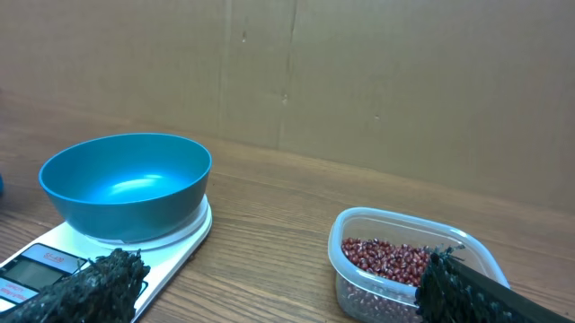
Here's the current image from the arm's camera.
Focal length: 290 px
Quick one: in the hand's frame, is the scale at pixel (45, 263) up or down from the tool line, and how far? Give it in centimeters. Down: 13.9 cm
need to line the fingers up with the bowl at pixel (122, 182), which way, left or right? Left
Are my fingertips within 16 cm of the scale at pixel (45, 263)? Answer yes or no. No
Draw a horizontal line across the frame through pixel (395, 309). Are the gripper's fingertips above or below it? Above
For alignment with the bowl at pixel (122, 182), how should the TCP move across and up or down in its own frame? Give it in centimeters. Left: 21.4 cm, down: 11.3 cm
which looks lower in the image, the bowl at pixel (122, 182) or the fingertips The fingertips
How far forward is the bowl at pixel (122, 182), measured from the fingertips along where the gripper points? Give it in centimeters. About 26.0 cm
